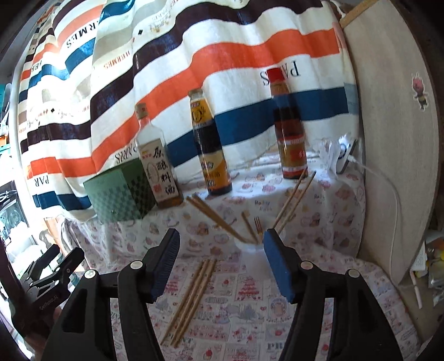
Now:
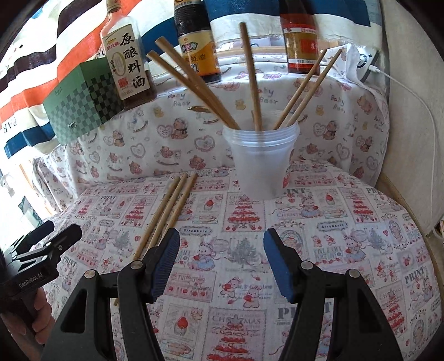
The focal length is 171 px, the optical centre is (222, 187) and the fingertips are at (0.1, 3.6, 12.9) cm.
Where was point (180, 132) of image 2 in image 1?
[203, 231]
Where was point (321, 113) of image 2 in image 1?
[306, 210]
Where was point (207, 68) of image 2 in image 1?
[221, 183]
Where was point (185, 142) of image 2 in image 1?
[207, 237]
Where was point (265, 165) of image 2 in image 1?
[261, 260]
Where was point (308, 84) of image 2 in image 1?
[296, 193]
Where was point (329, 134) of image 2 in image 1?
[314, 222]
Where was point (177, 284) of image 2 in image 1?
[205, 331]
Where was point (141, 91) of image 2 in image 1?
[172, 197]
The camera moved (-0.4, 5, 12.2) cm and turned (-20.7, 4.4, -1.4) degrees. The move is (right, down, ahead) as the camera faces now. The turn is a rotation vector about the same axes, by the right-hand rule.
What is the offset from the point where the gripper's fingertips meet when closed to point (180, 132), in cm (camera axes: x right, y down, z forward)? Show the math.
Same point in image 1: (203, 231)
Lens distortion: too large to triangulate
Depth by eye ≈ 26.9 cm
Right of the camera ≈ -6.9 cm
Down from the camera ≈ -9.1 cm
Offset = (right, down, depth) - fingertips = (-6.9, -9.1, 26.9) - (0.1, 3.6, 12.9) = (-7.0, -12.7, 14.0) cm
If I closed now, would that point be between the fingertips? no
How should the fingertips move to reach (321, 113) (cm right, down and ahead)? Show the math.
Same point in image 1: (306, 210)
Lens distortion: too large to triangulate
Depth by eye ≈ 22.4 cm
Right of the camera ≈ 16.2 cm
Down from the camera ≈ -12.0 cm
Offset = (right, down, depth) - fingertips = (16.2, -12.0, 22.4) - (0.1, 3.6, 12.9) = (16.1, -15.6, 9.5) cm
If I closed now, would that point be between the fingertips? no
